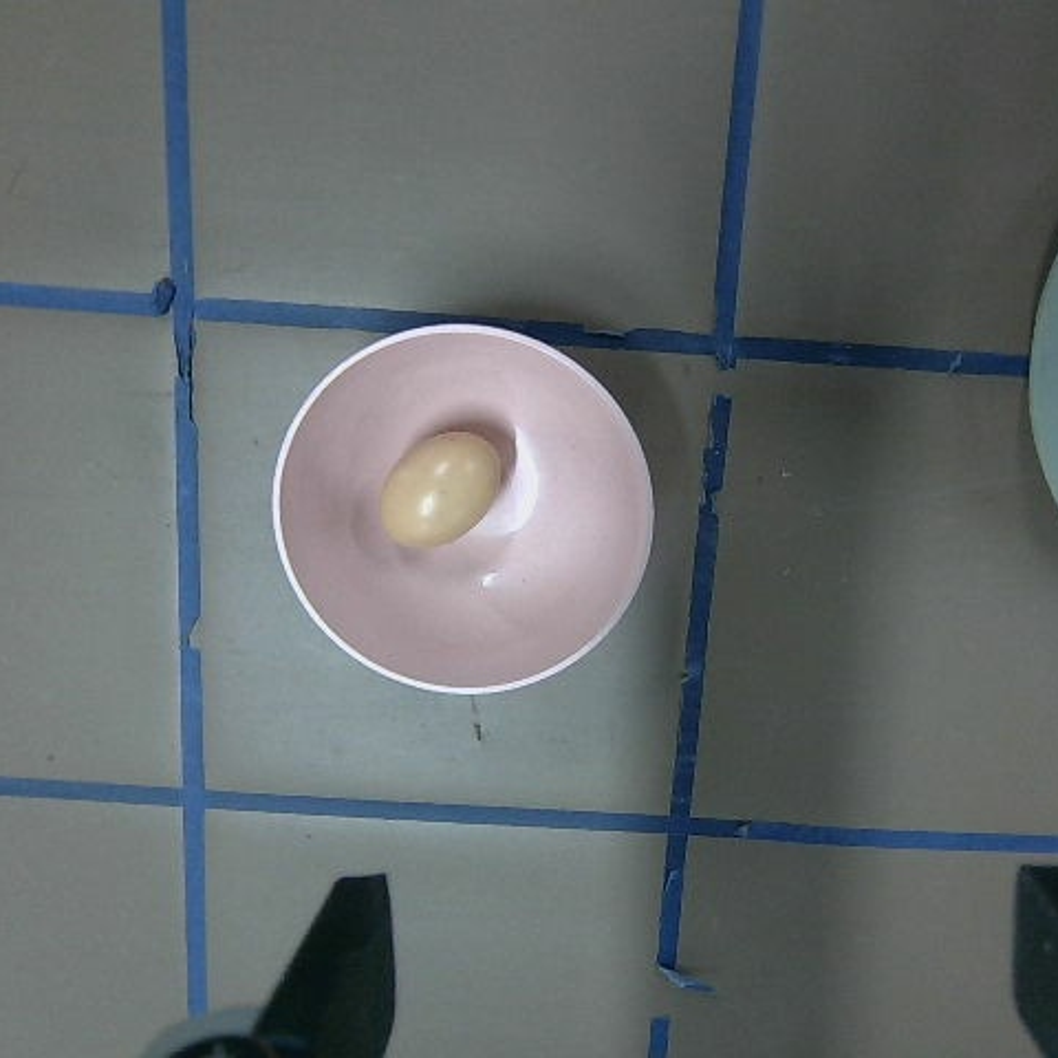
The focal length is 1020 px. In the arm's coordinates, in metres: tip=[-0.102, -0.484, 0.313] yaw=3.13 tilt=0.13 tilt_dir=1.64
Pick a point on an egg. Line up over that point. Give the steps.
Egg: at (441, 490)
Where the gripper would land: (640, 529)
Error right in the image ≈ -0.083 m
Error up in the image ≈ 0.012 m
Image right, in the arm's axes = (cos(yaw), sin(yaw)) = (cos(3.13), sin(3.13)) = (-1.000, 0.012)
Image up, in the arm's axes = (-sin(yaw), cos(yaw)) = (-0.012, -1.000)
Move = error right × image right + error up × image up = -0.083 × (-1.000, 0.012) + 0.012 × (-0.012, -1.000) = (0.083, -0.013) m
Goal = tip + move = (-0.102, -0.484) + (0.083, -0.013) = (-0.019, -0.497) m
Distance to move = √(0.083² + (-0.013)²) = 0.084 m
Lined up before the move (within 0.02 m)? 0.084 ≥ 0.02, so no
